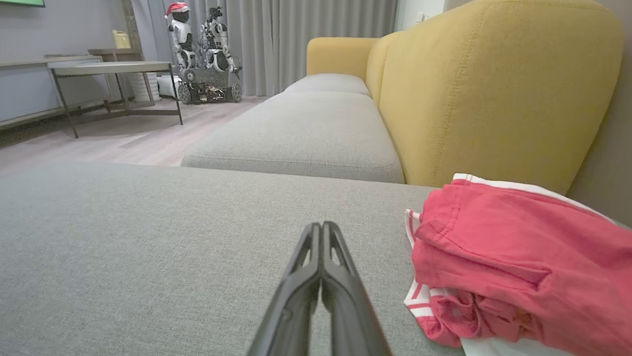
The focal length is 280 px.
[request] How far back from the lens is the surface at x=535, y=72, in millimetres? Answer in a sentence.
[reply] The surface at x=535, y=72 appears at a camera distance of 475 millimetres.
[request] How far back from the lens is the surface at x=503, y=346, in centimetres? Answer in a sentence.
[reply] The surface at x=503, y=346 lies at roughly 17.6 centimetres from the camera.
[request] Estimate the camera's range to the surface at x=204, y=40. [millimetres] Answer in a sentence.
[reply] The camera sees the surface at x=204, y=40 at a depth of 3370 millimetres.
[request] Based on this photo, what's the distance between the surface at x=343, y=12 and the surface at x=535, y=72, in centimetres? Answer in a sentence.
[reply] In the real scene, the surface at x=343, y=12 and the surface at x=535, y=72 are separated by 346.5 centimetres, point to point.
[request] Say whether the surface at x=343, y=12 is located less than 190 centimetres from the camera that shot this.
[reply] nope
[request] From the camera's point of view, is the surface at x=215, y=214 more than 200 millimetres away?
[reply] yep
